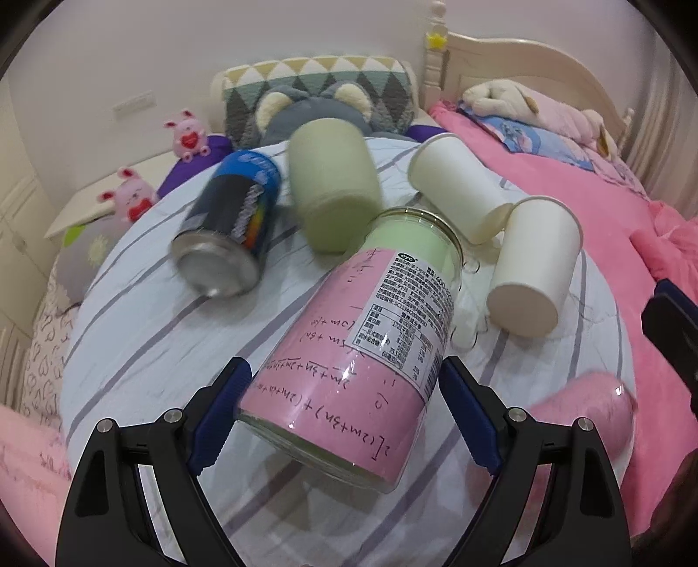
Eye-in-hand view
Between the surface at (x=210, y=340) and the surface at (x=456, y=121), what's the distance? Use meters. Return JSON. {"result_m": 1.06}
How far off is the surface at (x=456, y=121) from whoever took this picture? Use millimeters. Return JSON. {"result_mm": 810}
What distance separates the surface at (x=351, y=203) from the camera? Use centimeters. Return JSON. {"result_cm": 17}
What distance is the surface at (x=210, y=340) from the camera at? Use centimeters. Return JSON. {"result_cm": 16}
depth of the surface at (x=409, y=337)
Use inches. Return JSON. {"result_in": 4}
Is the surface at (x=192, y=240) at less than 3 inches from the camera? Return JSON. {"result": false}
